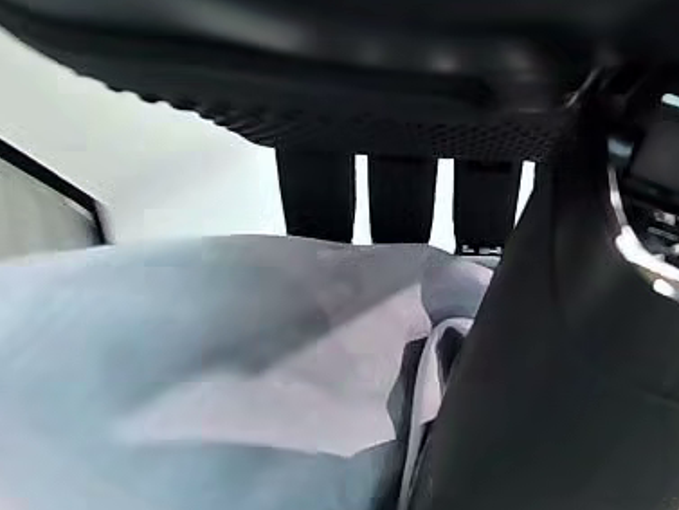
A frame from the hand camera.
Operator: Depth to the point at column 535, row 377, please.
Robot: 70 mm.
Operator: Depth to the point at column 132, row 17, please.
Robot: 74 mm.
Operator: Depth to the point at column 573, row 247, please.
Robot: 63 mm.
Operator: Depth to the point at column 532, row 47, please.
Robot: 61 mm.
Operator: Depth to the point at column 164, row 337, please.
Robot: 113 mm.
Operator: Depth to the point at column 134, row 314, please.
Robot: 115 mm.
